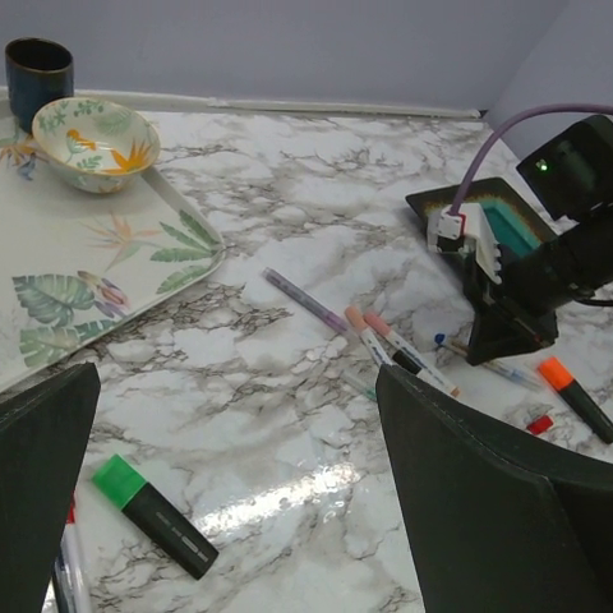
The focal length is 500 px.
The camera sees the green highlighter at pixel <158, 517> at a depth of 0.35 m.
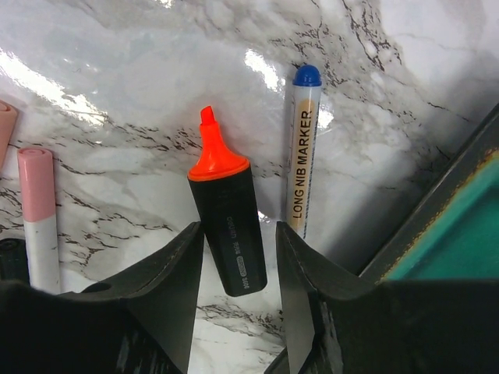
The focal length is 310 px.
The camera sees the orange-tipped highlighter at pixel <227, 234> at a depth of 0.14 m.
